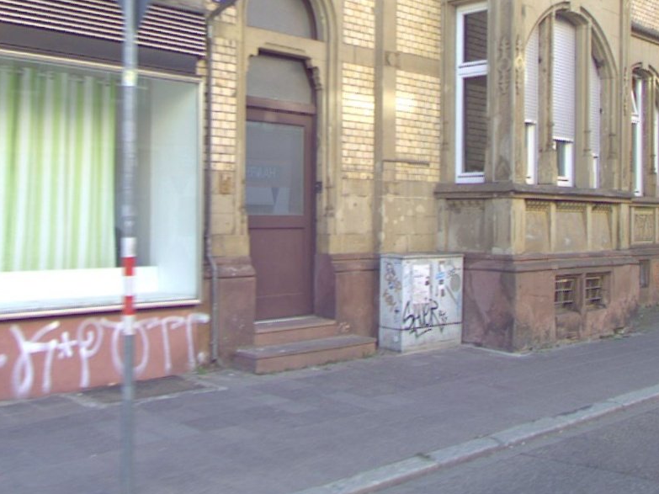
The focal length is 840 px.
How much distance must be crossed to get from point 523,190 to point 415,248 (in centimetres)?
137

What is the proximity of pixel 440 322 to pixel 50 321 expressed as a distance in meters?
4.75

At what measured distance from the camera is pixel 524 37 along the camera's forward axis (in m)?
9.84

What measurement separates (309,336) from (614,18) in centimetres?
624

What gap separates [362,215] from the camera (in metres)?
9.60

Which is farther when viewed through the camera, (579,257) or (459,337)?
(579,257)

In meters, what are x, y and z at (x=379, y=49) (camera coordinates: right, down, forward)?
(0.54, -2.17, 9.63)

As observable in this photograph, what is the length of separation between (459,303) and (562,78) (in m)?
3.25

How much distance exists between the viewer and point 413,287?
9.37m

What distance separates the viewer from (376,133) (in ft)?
31.9

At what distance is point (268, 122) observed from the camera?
343 inches

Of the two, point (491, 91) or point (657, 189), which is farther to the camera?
point (657, 189)

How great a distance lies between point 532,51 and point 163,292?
5636mm

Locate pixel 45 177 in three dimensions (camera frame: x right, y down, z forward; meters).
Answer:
(-2.53, -0.60, 7.15)

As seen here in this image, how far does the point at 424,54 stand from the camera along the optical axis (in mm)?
10166

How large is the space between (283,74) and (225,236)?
2.66 metres

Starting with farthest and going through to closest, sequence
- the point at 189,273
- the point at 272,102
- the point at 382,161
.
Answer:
the point at 382,161
the point at 272,102
the point at 189,273

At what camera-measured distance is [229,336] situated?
7.99 m

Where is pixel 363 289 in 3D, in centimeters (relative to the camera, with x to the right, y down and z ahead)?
(35, 44, 943)

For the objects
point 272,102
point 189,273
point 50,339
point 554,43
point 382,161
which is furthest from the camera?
point 554,43

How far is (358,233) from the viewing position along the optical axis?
951 centimetres

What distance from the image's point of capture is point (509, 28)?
32.2 ft
